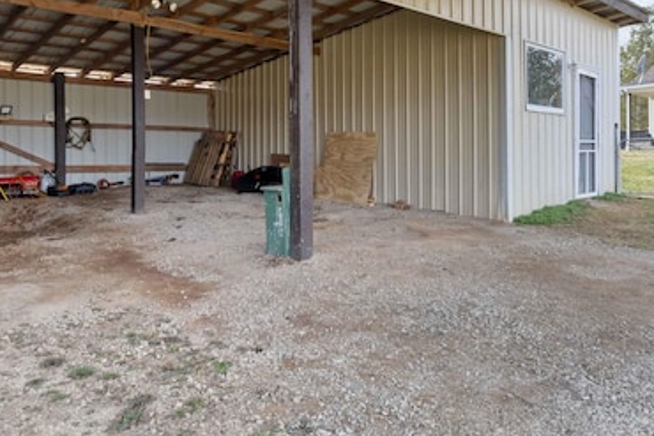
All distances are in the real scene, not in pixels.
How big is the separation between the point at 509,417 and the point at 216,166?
1250 cm

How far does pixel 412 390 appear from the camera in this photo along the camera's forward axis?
108 inches

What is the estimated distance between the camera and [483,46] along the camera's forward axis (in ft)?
27.5

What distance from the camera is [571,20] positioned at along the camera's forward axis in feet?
32.1

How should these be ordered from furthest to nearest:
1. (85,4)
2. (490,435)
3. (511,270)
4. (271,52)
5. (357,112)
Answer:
(271,52) → (357,112) → (85,4) → (511,270) → (490,435)

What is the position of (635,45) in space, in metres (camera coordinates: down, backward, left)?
(-11.69, -36.41, -20.66)

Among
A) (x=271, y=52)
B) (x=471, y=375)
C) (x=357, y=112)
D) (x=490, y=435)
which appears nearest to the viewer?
(x=490, y=435)

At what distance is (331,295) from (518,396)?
1.93 metres

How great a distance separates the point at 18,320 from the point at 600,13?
11.0 meters

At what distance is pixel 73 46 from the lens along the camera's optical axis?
1163cm

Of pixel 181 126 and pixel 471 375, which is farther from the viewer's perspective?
pixel 181 126

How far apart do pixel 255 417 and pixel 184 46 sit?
11.2 metres

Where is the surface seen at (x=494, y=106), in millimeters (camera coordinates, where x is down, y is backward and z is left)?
(-1731, -8322, -2567)

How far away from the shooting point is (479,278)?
4.92 m

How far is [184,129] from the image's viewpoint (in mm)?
15044

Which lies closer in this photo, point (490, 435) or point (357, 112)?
point (490, 435)

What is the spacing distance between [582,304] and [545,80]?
6044 mm

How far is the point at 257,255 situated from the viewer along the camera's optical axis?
579cm

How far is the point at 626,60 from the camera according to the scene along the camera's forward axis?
36091 millimetres

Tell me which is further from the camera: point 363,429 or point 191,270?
point 191,270

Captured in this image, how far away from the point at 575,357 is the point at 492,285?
5.01ft

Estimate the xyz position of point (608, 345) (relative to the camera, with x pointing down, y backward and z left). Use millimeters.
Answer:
(760, -3362, -1698)

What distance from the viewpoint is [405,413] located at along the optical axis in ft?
8.23
